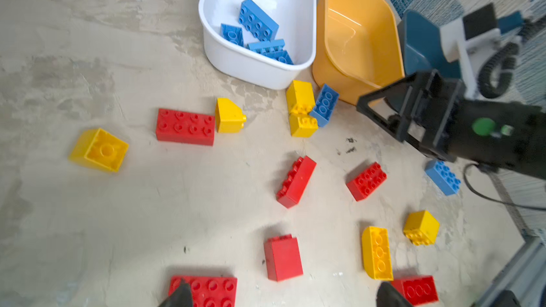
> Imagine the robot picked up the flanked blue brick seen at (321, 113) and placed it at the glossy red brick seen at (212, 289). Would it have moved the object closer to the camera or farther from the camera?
Closer.
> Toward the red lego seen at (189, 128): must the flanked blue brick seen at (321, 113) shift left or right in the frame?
Left.
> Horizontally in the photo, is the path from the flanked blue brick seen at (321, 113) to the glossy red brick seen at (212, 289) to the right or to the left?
Left.
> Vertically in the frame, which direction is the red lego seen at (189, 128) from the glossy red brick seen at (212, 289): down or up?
Up.
